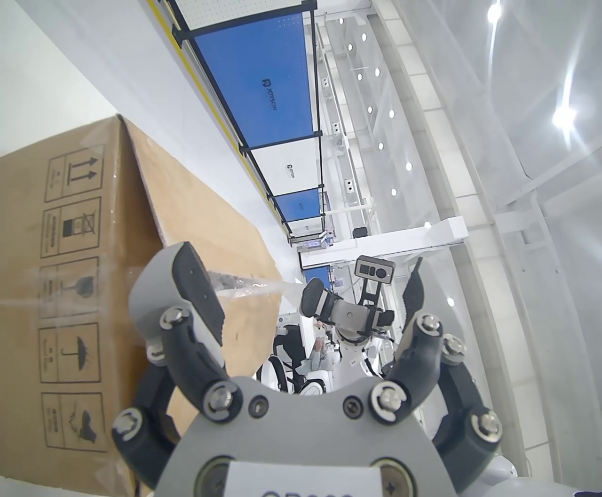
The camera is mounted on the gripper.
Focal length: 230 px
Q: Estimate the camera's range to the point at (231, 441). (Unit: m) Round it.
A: 0.05 meters.
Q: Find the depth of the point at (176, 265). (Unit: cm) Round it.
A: 9 centimeters.
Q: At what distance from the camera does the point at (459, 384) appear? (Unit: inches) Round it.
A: 3 inches.
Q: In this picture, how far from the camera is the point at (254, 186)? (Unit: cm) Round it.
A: 371 centimeters.
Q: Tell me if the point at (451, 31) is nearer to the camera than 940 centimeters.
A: Yes.
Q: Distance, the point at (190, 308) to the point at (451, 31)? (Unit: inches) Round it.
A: 267 inches.
